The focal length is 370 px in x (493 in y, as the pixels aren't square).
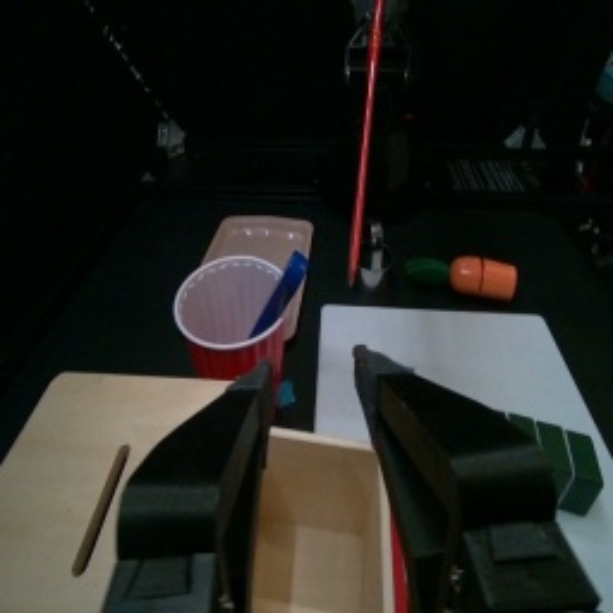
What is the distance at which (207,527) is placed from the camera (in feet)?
0.20

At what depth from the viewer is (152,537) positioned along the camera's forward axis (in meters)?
0.06

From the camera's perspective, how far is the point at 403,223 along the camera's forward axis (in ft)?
2.24
